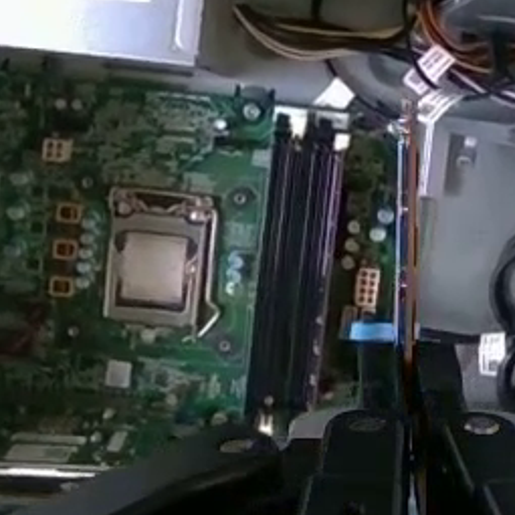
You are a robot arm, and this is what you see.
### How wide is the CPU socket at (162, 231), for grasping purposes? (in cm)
5.0 cm

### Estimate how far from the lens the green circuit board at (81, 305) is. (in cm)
39.6 cm

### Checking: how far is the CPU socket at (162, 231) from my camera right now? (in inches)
15.4 in

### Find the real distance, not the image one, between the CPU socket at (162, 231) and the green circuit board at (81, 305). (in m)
0.056 m

